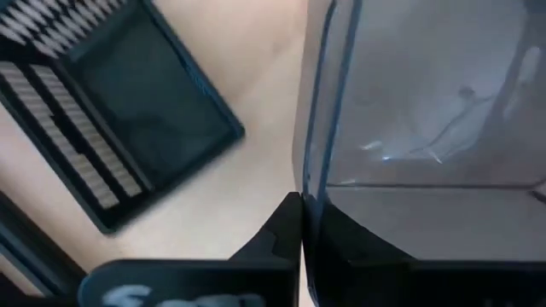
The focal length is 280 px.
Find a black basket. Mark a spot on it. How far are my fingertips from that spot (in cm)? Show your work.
Where the fingertips would meet: at (301, 202), depth ≈ 10.9 cm
Black basket: at (119, 119), depth ≈ 22.7 cm
Ahead = object depth - fingertip depth = 22.7 - 10.9 = 11.8 cm
Right of the fingertips ≈ -13.8 cm
Down from the fingertips ≈ -4.8 cm
Distance = √(ahead² + right² + down²) = √(11.8² + (-13.8)² + (-4.8)²) = 18.8 cm
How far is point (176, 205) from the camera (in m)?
0.227
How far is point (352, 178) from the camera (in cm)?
19.1
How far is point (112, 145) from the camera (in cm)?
22.3
